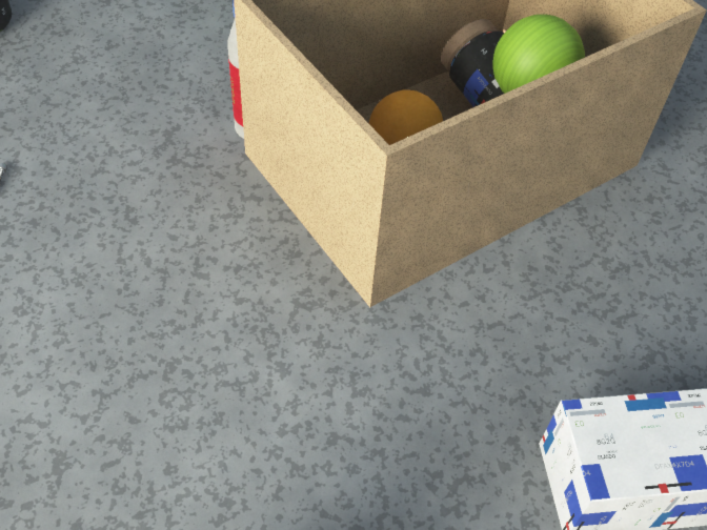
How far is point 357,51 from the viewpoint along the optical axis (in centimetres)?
74.9

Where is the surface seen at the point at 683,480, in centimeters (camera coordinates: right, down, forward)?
(20.4, 13.3, 52.4)

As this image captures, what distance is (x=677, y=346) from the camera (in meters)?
0.664

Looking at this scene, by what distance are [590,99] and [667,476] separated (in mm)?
282

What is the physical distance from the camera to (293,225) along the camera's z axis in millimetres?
720

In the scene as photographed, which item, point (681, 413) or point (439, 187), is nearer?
point (681, 413)

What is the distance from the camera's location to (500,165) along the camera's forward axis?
632mm

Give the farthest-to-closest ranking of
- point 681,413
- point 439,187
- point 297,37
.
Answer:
point 297,37
point 439,187
point 681,413

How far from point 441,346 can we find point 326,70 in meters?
0.267

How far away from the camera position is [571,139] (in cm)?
67.0

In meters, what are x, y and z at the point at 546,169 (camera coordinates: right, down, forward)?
(0.155, -0.077, 0.682)

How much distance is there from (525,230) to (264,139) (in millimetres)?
236

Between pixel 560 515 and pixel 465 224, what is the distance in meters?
0.228

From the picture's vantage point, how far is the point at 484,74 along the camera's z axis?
741 mm

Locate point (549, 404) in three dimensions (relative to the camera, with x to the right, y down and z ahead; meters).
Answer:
(0.145, 0.103, 0.627)

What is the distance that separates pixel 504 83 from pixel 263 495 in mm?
371

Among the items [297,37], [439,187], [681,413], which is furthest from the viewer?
[297,37]

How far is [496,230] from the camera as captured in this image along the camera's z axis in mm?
707

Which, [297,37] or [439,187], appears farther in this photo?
[297,37]

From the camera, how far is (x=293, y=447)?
0.596 meters

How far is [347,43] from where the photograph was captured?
28.96 inches

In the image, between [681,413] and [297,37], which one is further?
[297,37]

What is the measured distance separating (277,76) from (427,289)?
0.206 meters
